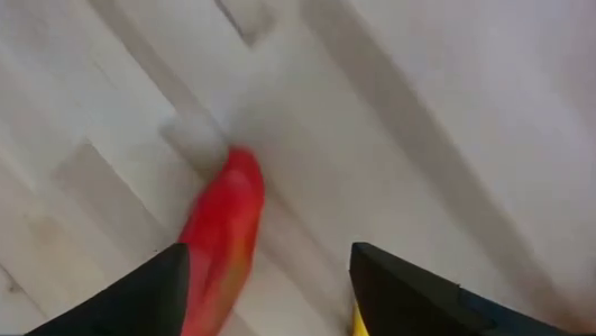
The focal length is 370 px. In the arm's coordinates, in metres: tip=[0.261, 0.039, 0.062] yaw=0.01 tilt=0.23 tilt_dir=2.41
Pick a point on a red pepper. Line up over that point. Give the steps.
Red pepper: at (218, 235)
Spot straight below the gripper: (291, 207)
Gap right in the image ≈ -0.028 m
Gap up in the image ≈ -0.006 m
Image right, in the arm's axes = (cos(yaw), sin(yaw)) = (cos(0.01), sin(0.01)) = (1.000, 0.010)
Image up, in the arm's axes = (-sin(yaw), cos(yaw)) = (-0.010, 1.000)
Move = gap right × image right + gap up × image up = -0.028 × (1.000, 0.010) + (-0.006) × (-0.010, 1.000) = (-0.028, -0.006) m
New position = tip + move = (0.261, 0.039) + (-0.028, -0.006) = (0.233, 0.033) m
Length of the move = √((-0.028)² + (-0.006)²) = 0.029 m
Already lined up (within 0.02 m)? 0.029 ≥ 0.02, so no
